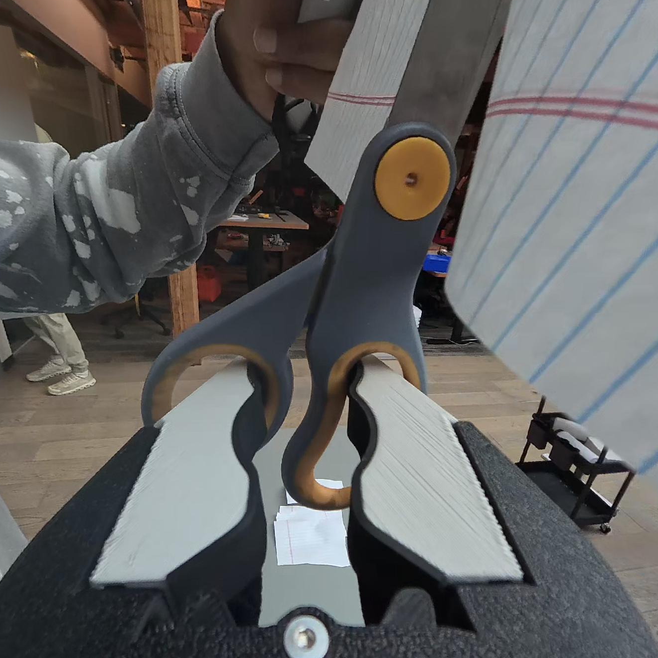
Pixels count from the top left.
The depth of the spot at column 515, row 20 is 0.104 metres.
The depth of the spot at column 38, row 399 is 2.400 metres.
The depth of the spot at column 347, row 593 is 0.610 metres.
